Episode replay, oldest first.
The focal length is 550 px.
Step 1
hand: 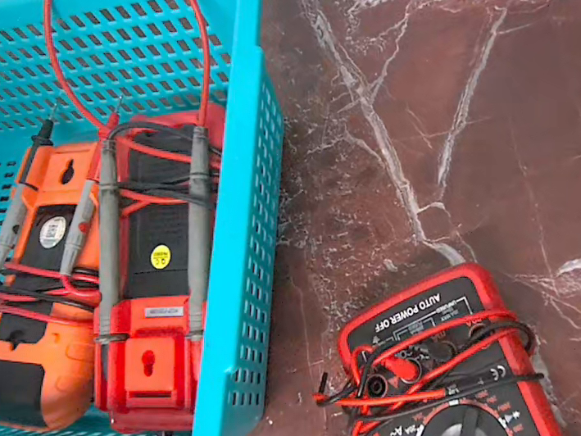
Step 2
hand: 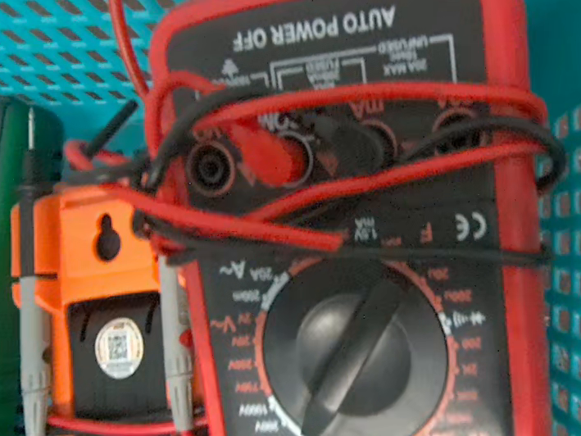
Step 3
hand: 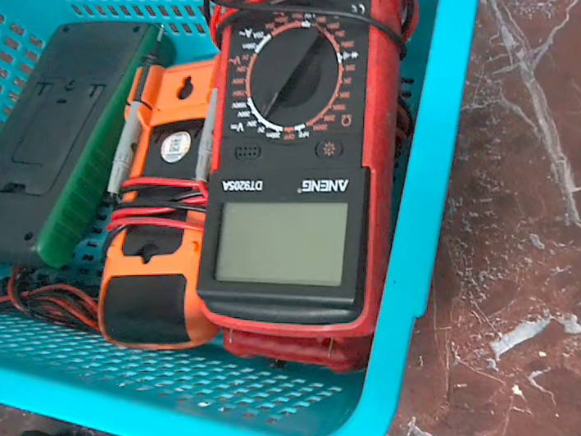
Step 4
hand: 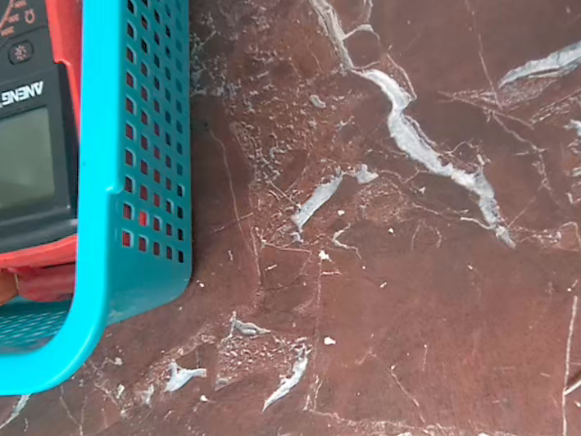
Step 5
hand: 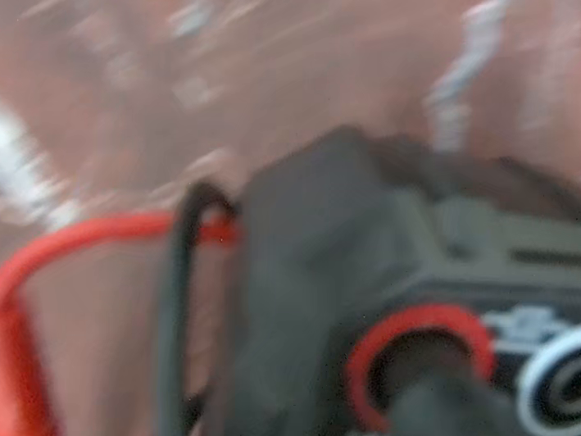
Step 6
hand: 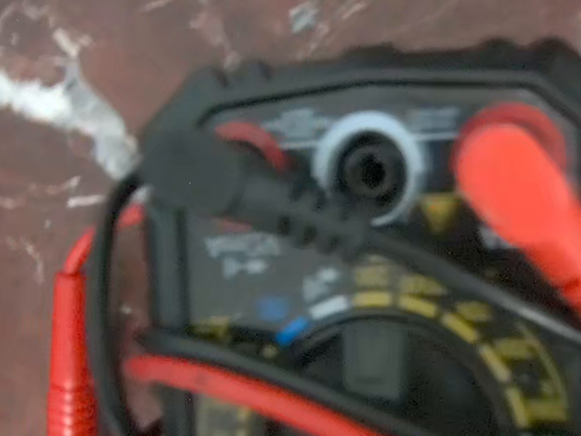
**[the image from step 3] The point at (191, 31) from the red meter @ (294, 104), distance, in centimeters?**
18.4 cm.

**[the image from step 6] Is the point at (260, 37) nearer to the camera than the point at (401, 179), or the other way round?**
The point at (401, 179).

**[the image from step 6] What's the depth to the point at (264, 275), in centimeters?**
6.9 cm.

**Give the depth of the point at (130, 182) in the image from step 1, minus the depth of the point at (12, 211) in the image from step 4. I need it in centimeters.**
8.4 cm.

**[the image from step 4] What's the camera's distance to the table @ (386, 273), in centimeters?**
26.6 cm.

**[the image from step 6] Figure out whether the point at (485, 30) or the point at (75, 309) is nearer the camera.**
The point at (485, 30).

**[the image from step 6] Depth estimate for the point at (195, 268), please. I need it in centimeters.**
7.2 cm.

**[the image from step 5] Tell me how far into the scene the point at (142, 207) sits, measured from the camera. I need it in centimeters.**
11.2 cm.

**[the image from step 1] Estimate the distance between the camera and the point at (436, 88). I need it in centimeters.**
33.9 cm.

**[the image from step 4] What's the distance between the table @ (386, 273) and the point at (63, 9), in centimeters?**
17.0 cm.

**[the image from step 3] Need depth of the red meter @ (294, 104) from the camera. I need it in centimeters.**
25.7 cm.

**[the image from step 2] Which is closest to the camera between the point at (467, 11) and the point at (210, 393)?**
The point at (467, 11).

